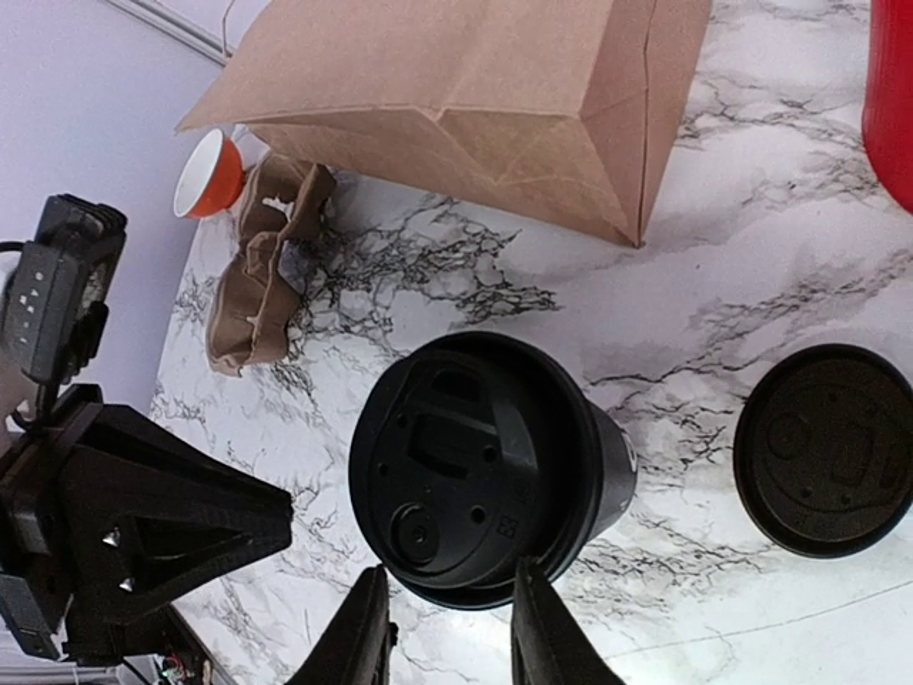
**Suppose the black lid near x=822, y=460 is rotated so it points at the cup. Does it then point right or left in the camera's view?**
Left

**Sideways bump of the black lid with the gripper: leading edge is left or right, camera view?**
Right

